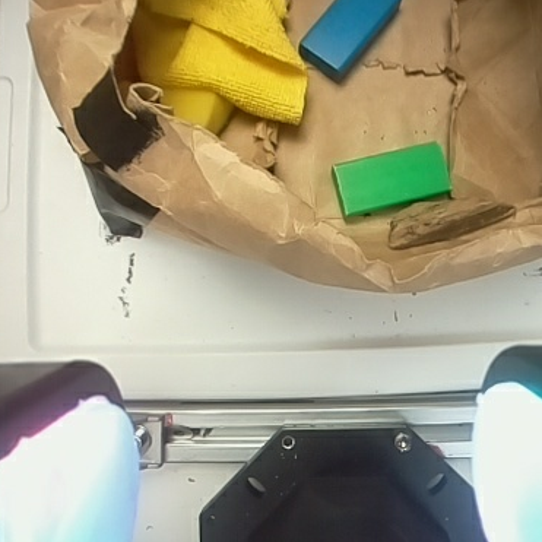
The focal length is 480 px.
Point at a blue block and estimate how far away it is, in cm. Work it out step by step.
Pixel: (351, 21)
Endpoints: (329, 7), (373, 42)
Size in the image = √((373 − 329)² + (42 − 7)²) = 56 px
Actual size ≈ 3.2 cm
Distance from the camera = focal length × actual size / size in the image = 480 × 3.2 / 56 = 27.4 cm
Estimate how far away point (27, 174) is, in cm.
28.5
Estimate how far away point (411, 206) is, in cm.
26.6
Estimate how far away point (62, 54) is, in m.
0.167
